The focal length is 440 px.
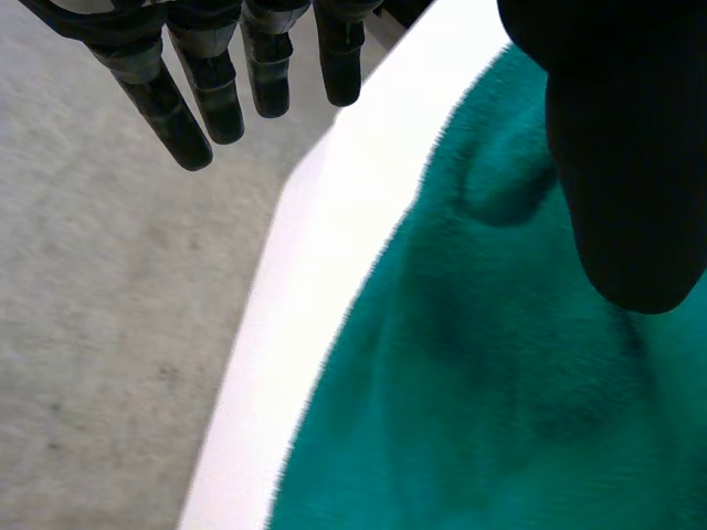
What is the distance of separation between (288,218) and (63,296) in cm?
32.6

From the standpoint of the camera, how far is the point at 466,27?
452 millimetres

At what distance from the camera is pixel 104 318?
1.755ft

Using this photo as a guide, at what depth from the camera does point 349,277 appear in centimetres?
41.3

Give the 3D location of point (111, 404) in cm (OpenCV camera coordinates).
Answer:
(-28.2, 15.8, 49.8)

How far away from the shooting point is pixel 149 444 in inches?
19.90

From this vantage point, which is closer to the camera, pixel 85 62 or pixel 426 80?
pixel 426 80

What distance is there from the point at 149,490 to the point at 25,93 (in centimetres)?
55.8

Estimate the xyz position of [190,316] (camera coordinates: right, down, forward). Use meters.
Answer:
(-0.231, 0.067, 0.609)

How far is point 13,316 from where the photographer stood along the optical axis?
0.48 m

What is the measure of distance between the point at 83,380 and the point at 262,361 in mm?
203

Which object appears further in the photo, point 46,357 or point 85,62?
point 85,62

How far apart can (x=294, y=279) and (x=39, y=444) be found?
1.037 ft

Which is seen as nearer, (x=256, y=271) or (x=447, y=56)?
(x=447, y=56)

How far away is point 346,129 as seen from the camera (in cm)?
65.3

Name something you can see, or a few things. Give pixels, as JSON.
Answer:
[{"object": "green cloth", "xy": [496, 387]}]

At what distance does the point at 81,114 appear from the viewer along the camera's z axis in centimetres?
64.0

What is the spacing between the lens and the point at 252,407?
47.4cm
